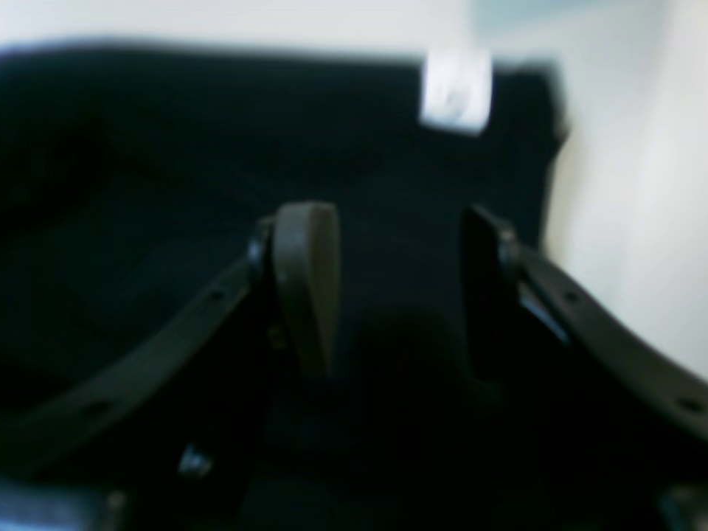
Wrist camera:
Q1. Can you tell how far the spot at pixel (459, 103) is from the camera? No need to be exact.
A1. 19 cm

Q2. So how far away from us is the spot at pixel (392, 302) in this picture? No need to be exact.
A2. 16 cm

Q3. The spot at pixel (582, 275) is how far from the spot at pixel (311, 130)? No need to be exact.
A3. 14 cm

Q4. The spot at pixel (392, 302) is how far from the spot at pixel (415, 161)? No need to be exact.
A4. 6 cm

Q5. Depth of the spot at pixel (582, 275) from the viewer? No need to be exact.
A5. 18 cm

